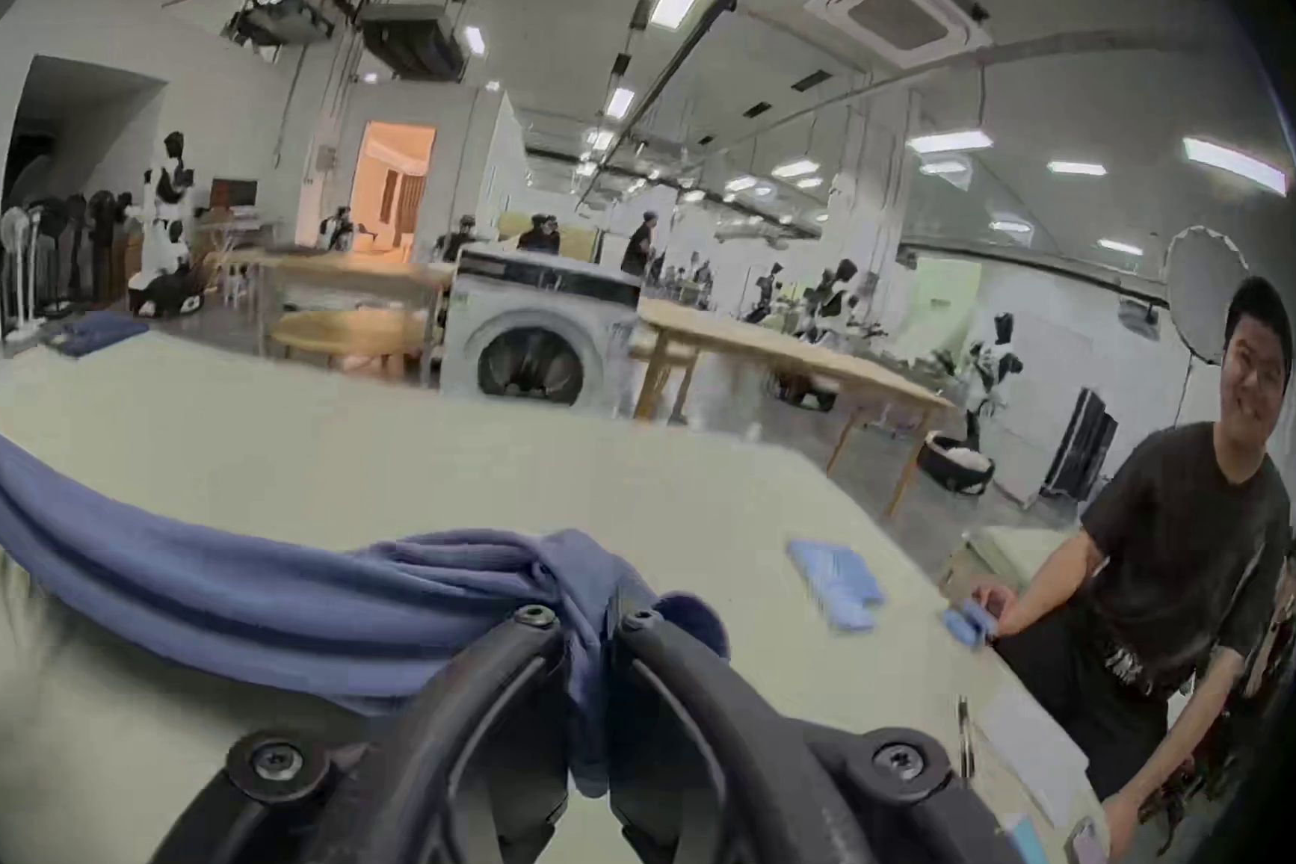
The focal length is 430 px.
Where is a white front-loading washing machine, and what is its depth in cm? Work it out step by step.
Position in the image: (540, 329)
Edges: (447, 316), (628, 341)
Size in the image = √((628 − 447)² + (341 − 316)²) = 183 px
True size ≈ 57.2 cm
Depth = focal length × true size ÷ size in the image = 430 × 57.2 ÷ 183 = 134.4 cm
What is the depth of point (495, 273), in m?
1.22
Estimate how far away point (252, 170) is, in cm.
382.6
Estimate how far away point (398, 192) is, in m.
5.61
